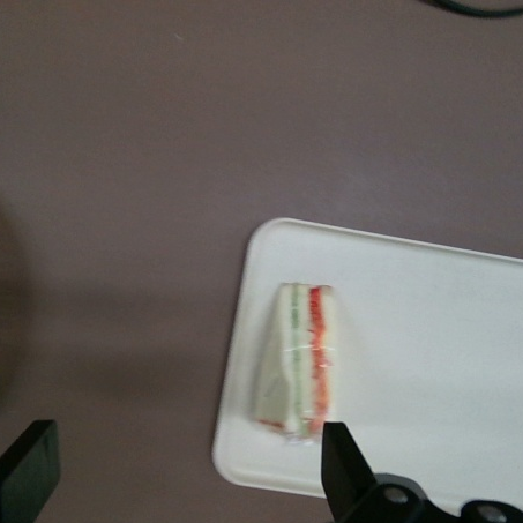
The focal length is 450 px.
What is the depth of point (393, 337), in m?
0.436
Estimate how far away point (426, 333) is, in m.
0.436
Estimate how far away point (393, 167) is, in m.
0.423
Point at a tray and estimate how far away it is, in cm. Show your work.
Position in the image: (463, 387)
Opposite edges: (400, 473), (436, 245)
Size in pixels = √((436 − 400)² + (473 − 245)²) = 231 px
Physical size ≈ 23.0 cm
Distance from the camera = focal length × physical size / size in pixels = 450 × 23.0 / 231 = 44.8 cm
